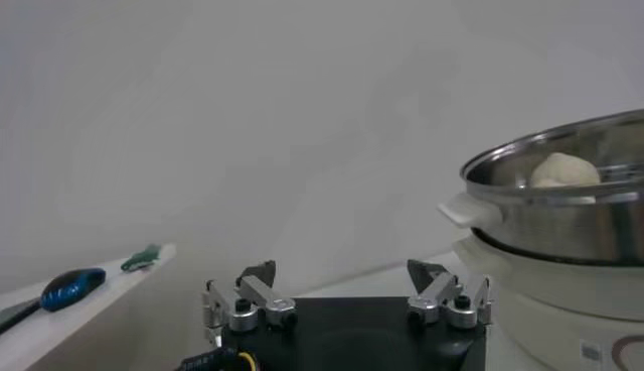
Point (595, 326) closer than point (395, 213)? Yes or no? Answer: Yes.
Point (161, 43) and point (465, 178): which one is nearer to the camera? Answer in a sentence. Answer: Point (465, 178) is closer.
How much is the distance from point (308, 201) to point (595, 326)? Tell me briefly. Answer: Approximately 47.9 cm.
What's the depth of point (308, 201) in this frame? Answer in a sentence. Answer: The depth is 67.4 cm.
